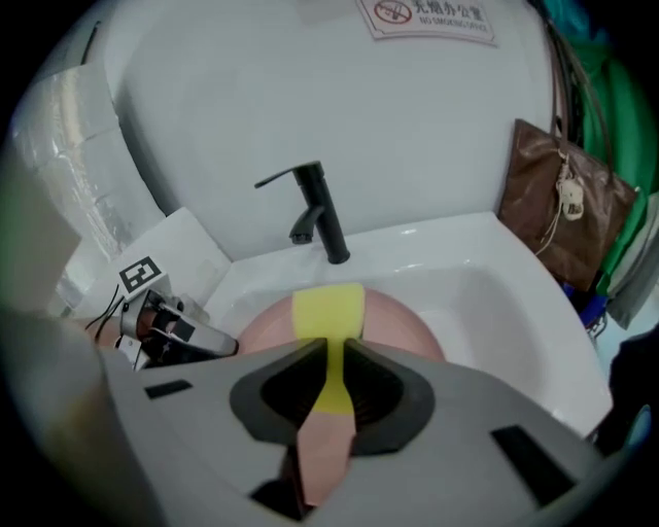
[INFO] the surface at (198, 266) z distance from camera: 0.356 m
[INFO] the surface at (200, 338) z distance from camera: 0.123 m
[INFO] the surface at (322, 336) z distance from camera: 0.115 m
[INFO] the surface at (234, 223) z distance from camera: 0.392 m
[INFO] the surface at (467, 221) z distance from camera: 0.262 m
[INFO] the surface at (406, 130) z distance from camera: 0.217 m
